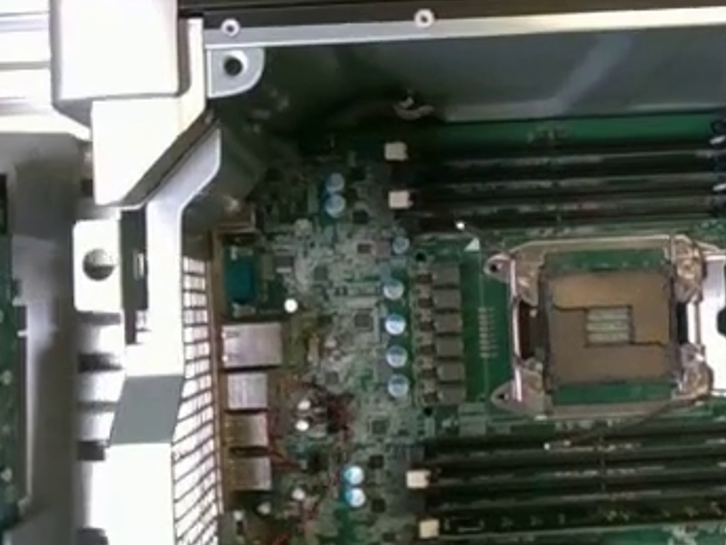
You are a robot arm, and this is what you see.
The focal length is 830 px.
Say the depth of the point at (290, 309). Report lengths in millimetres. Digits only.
351

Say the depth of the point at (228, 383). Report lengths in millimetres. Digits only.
334

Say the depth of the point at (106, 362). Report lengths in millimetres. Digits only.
385

